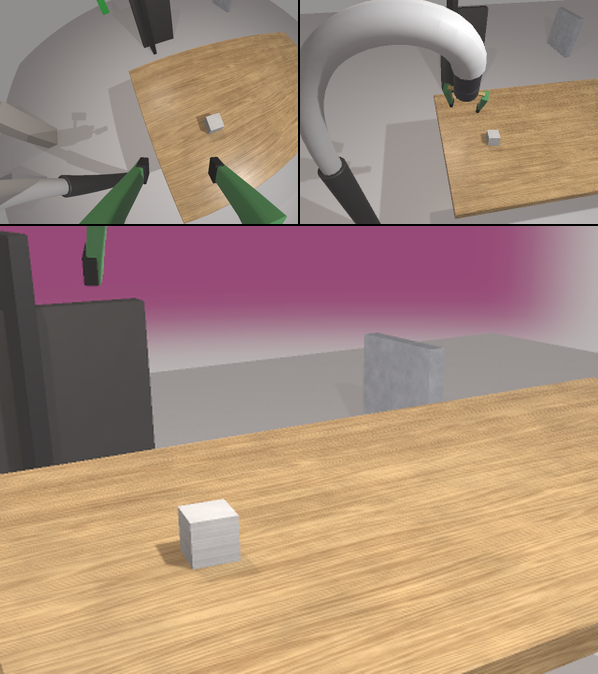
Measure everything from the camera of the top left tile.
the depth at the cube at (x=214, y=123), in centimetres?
34.2cm
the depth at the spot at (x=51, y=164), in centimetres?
137.0cm
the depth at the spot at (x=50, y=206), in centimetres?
115.8cm
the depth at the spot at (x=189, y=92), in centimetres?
44.2cm
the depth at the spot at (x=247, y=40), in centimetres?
48.1cm
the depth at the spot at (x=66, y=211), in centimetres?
110.3cm
